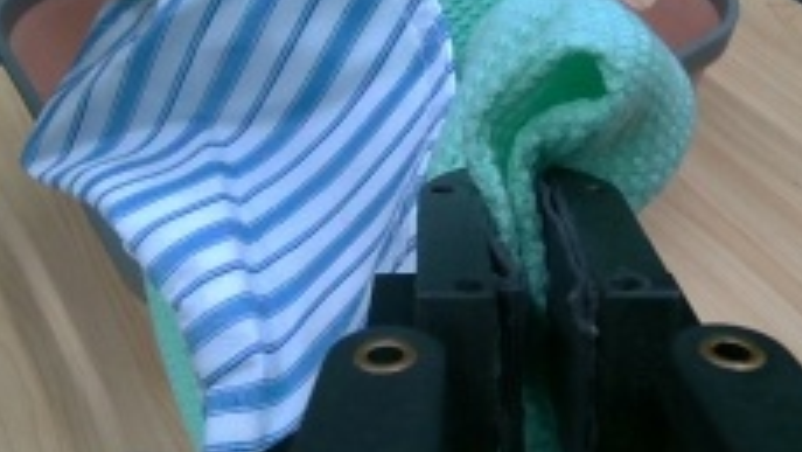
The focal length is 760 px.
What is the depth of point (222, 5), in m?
0.132
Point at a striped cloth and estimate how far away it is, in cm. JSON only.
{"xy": [236, 127], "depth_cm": 14.2}
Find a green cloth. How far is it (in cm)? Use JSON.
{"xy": [572, 82], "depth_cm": 9.8}
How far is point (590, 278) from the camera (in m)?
0.077
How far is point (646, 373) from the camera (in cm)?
7.3
